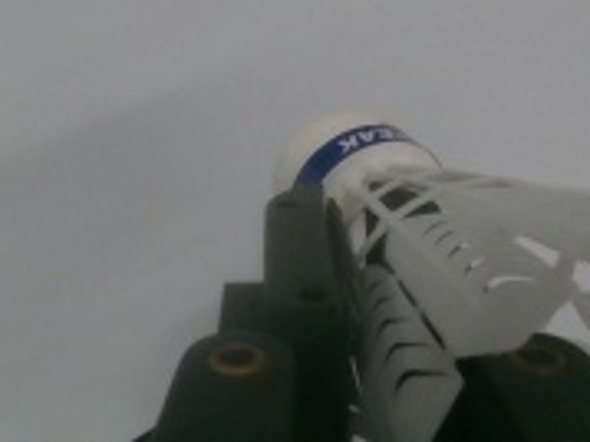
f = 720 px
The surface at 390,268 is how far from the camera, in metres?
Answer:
Its depth is about 0.100 metres.
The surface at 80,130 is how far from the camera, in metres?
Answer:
Its depth is about 0.179 metres.
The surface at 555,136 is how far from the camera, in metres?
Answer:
Its depth is about 0.213 metres.
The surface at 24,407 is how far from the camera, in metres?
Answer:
Its depth is about 0.155 metres.
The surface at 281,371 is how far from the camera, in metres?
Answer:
Its depth is about 0.072 metres.
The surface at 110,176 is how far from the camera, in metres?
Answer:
Its depth is about 0.177 metres.
